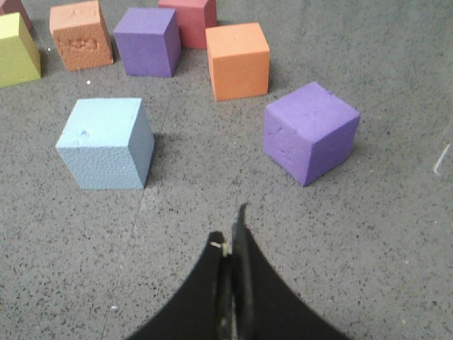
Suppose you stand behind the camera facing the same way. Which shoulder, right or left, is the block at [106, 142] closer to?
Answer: Left.
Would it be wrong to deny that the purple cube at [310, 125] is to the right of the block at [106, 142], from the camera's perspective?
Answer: Yes.
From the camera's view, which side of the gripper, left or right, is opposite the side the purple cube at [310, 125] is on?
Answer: Left.
